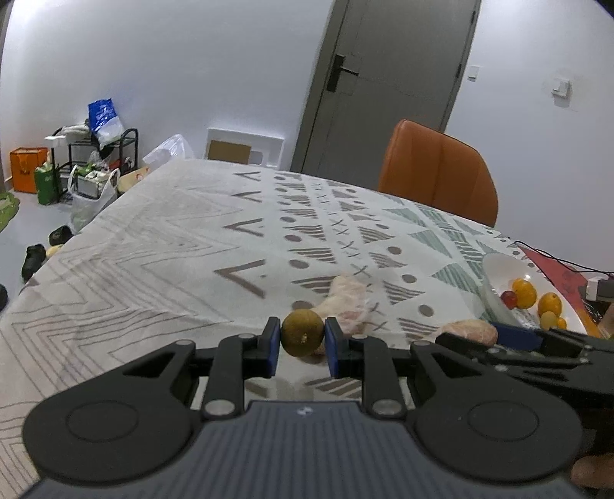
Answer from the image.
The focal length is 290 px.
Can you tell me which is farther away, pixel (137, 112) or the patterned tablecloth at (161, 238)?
Pixel (137, 112).
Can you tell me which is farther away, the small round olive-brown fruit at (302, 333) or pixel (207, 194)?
Pixel (207, 194).
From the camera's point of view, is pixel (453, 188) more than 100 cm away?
No.
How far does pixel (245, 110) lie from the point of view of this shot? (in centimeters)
~144.3 cm.
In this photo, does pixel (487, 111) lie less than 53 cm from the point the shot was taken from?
No.
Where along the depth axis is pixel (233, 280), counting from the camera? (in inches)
~8.9 in.
